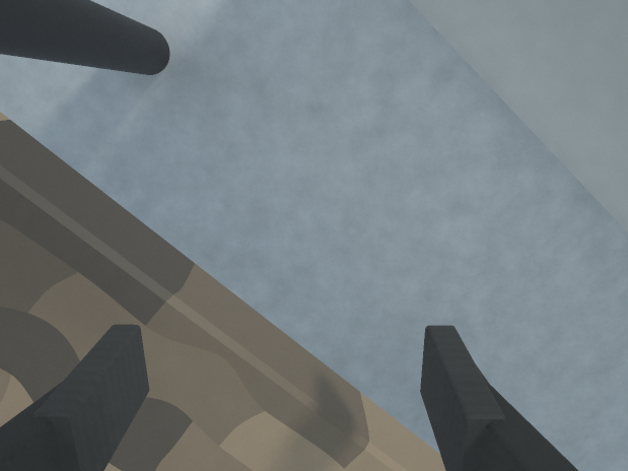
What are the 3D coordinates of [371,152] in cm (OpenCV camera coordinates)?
(12.5, -17.8, 96.1)

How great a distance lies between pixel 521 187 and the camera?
3.242 ft

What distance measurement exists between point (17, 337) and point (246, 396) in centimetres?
6.9

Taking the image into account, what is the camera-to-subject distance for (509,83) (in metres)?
0.827

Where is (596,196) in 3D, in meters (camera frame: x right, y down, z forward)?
(0.621, -0.086, 0.983)

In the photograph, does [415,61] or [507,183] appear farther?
[507,183]

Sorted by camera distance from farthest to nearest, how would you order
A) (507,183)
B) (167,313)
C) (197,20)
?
(507,183), (197,20), (167,313)

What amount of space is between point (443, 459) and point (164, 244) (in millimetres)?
105

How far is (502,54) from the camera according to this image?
743mm

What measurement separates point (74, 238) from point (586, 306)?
1209mm

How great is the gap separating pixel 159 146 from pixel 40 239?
88.6cm

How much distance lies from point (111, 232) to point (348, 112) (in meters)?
0.854

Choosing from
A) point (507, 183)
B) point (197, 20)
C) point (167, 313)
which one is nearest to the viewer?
point (167, 313)

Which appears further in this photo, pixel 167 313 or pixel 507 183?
pixel 507 183

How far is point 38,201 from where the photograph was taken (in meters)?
0.120

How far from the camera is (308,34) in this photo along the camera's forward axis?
0.890 meters

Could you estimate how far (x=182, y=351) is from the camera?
0.133 m

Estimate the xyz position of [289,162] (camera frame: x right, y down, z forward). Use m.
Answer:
(-0.053, -0.157, 0.964)

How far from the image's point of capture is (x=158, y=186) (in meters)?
0.975

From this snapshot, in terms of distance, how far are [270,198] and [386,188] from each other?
25.6cm

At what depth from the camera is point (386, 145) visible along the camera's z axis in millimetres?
957

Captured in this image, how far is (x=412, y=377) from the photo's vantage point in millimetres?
1128
